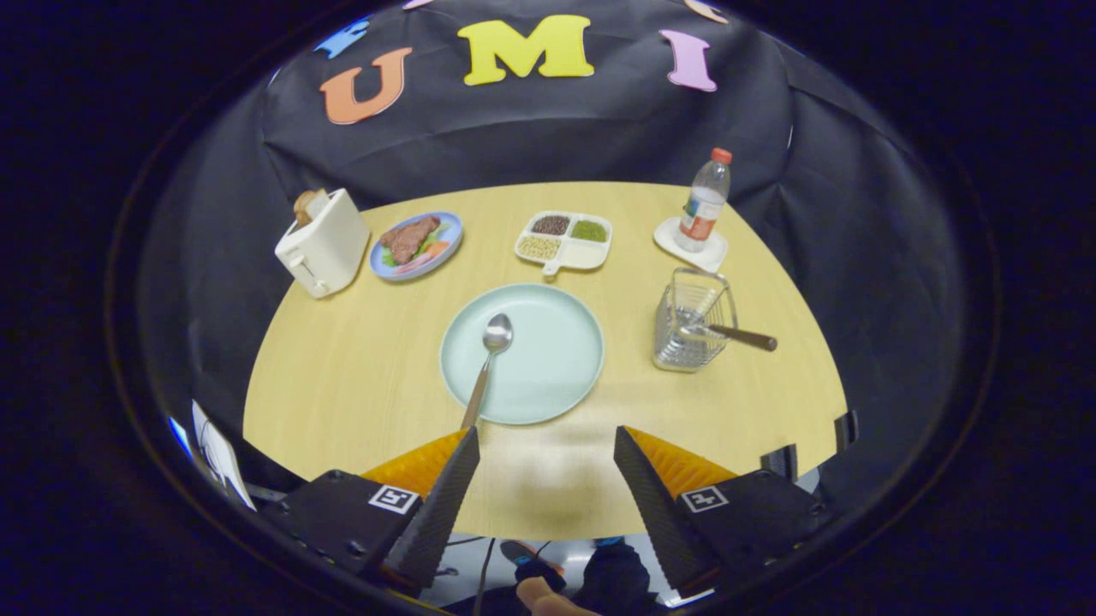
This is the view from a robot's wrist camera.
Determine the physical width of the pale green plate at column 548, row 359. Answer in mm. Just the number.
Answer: 206
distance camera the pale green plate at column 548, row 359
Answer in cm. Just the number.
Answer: 33.9
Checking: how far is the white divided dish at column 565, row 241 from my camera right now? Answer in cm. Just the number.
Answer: 47.3
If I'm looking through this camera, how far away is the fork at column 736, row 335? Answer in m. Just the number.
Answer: 0.213
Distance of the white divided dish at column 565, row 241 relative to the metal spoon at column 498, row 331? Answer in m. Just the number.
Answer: 0.229
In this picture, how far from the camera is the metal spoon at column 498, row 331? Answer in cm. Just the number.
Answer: 35.4
